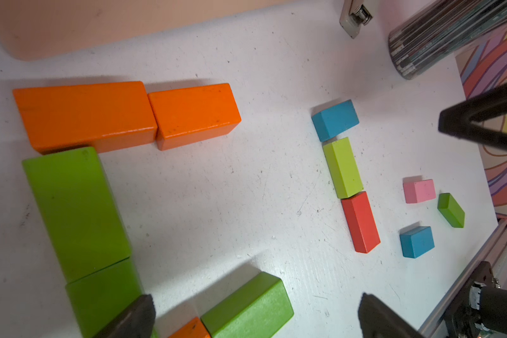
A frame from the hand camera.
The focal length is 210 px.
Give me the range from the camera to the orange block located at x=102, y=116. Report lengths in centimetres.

roughly 11.6 centimetres

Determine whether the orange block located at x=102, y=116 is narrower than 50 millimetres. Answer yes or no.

yes

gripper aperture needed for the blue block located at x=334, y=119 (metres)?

roughly 0.028 metres

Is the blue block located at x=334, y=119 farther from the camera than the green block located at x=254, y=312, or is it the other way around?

the blue block

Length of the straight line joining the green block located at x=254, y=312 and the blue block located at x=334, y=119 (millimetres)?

roughly 192 millimetres

